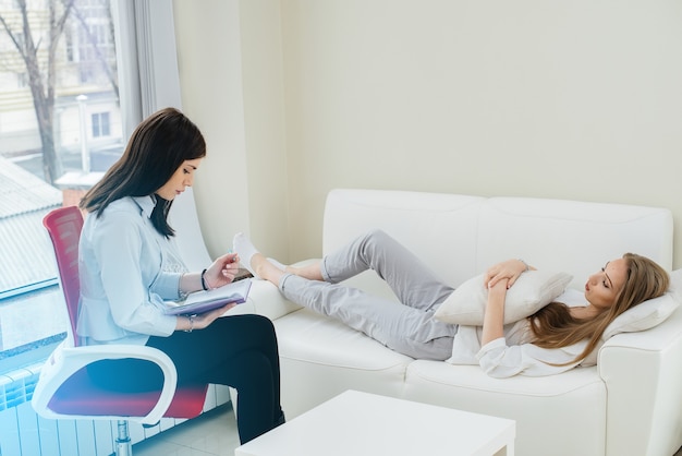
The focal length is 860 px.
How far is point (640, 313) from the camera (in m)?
2.68
